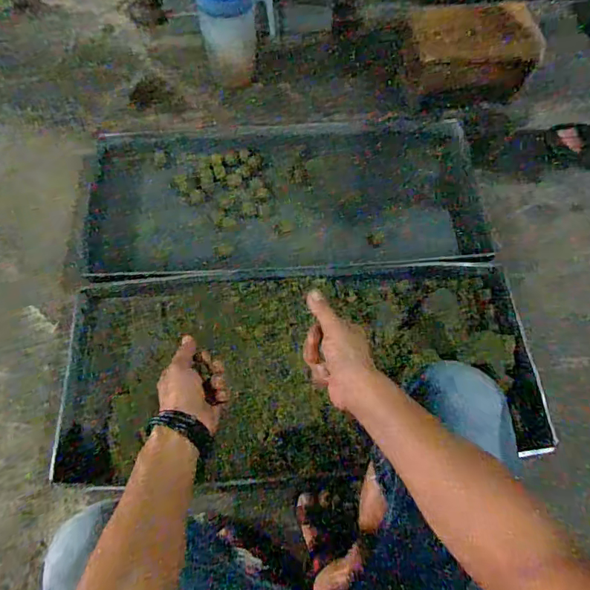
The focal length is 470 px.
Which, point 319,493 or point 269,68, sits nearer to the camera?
point 319,493

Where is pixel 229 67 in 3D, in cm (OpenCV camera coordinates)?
(-15.3, -53.3, 110.6)

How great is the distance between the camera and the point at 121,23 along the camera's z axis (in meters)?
1.27

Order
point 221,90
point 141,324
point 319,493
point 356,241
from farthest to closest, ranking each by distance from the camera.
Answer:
1. point 221,90
2. point 356,241
3. point 141,324
4. point 319,493

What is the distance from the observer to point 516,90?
1.04 metres

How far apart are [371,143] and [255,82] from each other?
33.8 centimetres

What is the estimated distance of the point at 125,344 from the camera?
842 mm

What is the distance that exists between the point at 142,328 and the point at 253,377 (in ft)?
0.74

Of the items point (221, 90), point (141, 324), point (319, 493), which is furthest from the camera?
point (221, 90)

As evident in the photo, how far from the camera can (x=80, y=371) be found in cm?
79.5

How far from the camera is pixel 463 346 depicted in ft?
2.85

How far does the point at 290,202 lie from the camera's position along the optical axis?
1010 mm

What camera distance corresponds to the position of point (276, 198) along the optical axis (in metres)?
1.01

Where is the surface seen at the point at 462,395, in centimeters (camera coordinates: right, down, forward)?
(18.2, 11.0, 51.2)

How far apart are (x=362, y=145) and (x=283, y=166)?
17.8 centimetres

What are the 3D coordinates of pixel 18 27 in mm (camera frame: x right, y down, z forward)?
(-731, -708, 1247)

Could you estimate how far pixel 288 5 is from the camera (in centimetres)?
134.8

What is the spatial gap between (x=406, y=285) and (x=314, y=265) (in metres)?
0.18

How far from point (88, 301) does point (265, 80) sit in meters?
0.67

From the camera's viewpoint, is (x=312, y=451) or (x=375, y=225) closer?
(x=312, y=451)

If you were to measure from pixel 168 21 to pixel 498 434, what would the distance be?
127.1 cm

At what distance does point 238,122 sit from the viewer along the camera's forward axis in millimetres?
1096

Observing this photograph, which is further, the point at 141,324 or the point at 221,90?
the point at 221,90
